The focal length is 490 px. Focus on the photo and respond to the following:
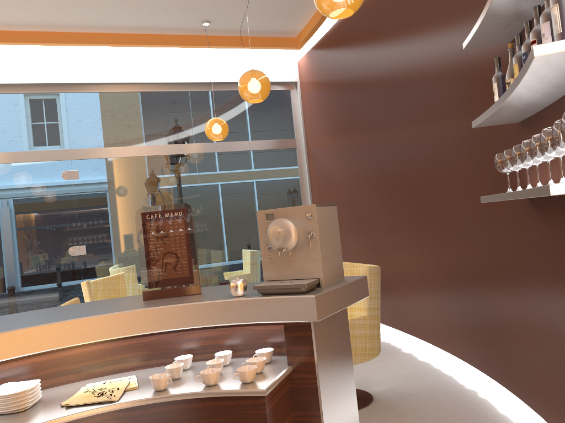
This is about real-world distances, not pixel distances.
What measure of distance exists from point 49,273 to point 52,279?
0.28ft

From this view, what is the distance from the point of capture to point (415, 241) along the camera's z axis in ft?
15.5

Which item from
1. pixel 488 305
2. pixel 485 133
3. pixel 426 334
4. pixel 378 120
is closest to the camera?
pixel 485 133

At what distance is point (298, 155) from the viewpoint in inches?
294

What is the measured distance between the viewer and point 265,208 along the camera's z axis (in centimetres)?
726

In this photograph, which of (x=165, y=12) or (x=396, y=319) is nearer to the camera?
(x=396, y=319)

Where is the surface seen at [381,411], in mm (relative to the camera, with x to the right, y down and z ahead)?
(689, 1395, 3403)

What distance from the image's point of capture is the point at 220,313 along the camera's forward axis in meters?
1.93

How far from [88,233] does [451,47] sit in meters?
4.99

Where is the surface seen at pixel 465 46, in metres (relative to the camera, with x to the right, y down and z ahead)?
(1.01, -0.91, 2.70)

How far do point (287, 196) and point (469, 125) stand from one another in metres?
4.11

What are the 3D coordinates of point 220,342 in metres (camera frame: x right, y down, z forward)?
(-0.27, 0.57, 2.11)

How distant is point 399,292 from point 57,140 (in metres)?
4.72

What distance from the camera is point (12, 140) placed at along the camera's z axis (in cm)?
625

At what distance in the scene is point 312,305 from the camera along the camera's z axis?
1.81m

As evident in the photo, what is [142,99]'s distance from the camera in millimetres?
6782

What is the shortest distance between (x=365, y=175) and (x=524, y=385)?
3.11 metres

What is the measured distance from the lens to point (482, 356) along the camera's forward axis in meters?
3.66

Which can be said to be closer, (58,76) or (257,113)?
(58,76)

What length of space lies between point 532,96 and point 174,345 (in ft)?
6.05

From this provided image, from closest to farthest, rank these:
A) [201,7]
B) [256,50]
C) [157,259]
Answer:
[157,259] < [201,7] < [256,50]

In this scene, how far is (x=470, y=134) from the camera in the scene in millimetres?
3474
